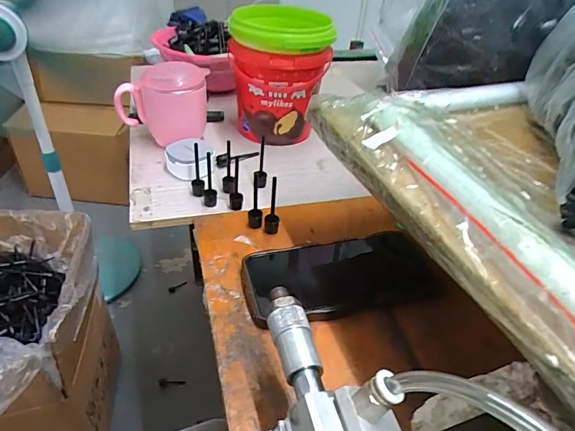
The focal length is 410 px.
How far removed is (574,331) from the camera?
16.1cm

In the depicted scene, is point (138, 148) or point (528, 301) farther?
point (138, 148)

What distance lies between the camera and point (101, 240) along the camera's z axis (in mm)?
1312

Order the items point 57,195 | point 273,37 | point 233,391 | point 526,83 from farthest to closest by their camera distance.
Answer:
point 57,195 > point 273,37 > point 526,83 > point 233,391

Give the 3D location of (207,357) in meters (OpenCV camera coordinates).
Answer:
(-0.205, 0.365, 1.040)

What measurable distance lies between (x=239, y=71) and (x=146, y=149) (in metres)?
0.158

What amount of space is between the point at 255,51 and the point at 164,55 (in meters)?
0.222

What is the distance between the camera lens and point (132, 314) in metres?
1.177

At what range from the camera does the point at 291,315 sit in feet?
0.798

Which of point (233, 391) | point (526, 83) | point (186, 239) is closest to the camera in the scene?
point (233, 391)

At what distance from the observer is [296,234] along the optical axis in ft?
1.363

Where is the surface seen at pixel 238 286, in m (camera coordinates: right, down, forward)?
(-0.043, 0.062, 0.358)

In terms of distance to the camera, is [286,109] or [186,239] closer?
[286,109]

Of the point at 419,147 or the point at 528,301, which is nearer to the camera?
the point at 528,301

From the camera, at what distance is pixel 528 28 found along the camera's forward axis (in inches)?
14.68

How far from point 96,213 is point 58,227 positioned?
655 mm

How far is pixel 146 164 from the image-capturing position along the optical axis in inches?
19.66

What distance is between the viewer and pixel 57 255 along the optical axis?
83.5 cm

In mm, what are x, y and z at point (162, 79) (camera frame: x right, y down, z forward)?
(-149, -162, 481)

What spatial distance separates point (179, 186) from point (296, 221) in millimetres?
147

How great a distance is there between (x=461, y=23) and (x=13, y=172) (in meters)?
1.673

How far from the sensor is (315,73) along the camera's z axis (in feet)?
1.679

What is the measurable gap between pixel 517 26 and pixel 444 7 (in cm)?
6.7
